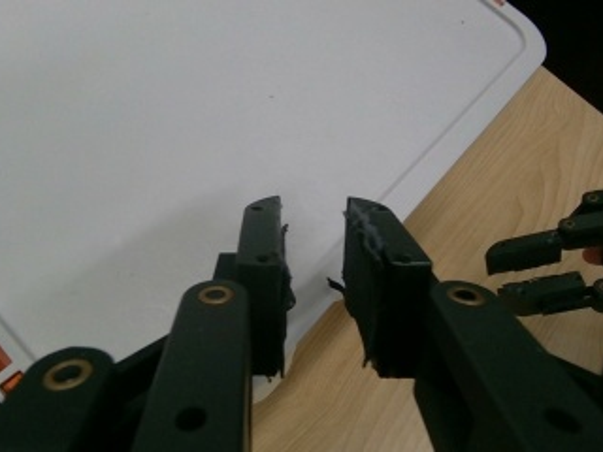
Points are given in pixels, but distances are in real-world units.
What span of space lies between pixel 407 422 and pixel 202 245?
22.7 centimetres

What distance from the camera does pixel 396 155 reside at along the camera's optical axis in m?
0.144

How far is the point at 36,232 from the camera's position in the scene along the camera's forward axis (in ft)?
0.336

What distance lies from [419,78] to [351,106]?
0.035 m

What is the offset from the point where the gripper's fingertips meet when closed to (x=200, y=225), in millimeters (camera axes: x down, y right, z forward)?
(-2, -31, 5)

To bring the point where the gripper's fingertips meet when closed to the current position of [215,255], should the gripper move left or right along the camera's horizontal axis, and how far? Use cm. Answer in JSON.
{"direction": "left", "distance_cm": 2.6}

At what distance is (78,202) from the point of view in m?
0.109

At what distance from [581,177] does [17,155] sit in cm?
48.4

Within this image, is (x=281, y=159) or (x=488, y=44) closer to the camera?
(x=281, y=159)

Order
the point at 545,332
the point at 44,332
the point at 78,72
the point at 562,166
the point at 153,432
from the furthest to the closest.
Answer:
1. the point at 562,166
2. the point at 545,332
3. the point at 78,72
4. the point at 44,332
5. the point at 153,432

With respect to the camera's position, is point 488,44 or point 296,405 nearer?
point 488,44

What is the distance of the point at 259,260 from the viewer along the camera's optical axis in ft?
0.254

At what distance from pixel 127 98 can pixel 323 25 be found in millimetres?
83

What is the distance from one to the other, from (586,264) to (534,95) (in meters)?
0.201

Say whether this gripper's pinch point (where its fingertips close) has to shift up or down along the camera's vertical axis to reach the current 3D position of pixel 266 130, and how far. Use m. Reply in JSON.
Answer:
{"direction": "up", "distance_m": 0.034}

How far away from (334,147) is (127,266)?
0.250 ft

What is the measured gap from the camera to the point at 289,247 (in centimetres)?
12.0

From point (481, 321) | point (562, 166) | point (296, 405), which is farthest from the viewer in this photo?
point (562, 166)

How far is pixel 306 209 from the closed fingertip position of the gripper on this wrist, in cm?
1.7

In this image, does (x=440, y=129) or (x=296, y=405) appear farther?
(x=296, y=405)

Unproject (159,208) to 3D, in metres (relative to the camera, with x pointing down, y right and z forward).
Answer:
(-0.005, -0.041, 0.115)

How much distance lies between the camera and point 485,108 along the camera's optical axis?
0.163 m

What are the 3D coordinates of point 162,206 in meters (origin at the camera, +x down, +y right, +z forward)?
(-0.006, -0.040, 0.116)

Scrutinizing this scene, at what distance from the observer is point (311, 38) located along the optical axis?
0.518 feet

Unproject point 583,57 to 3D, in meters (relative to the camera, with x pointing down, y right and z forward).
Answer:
(-0.198, 0.329, 0.500)

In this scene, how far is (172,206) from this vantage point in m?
0.117

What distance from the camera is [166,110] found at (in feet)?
0.423
